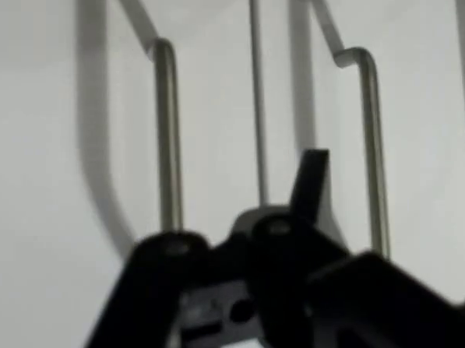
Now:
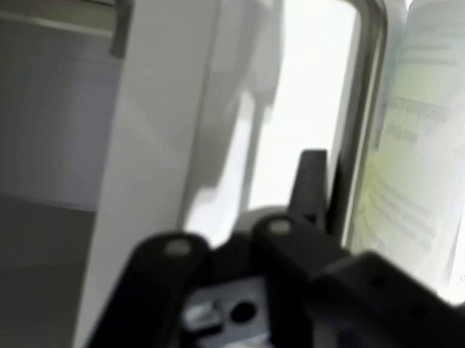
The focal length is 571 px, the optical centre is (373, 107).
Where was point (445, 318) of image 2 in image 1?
on the gripper
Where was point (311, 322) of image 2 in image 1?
on the gripper
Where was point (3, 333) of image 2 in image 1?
out of view
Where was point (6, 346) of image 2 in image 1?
out of view
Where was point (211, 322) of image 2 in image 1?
on the gripper
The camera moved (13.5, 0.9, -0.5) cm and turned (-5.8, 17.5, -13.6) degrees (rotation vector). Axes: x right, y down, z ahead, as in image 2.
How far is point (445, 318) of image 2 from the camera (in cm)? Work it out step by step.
Match in image 1: it moves with the camera, so can't triangulate
Estimated depth ≈ 8.3 cm
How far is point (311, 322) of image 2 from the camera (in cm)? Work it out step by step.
Match in image 1: it moves with the camera, so can't triangulate
Estimated depth ≈ 9.8 cm
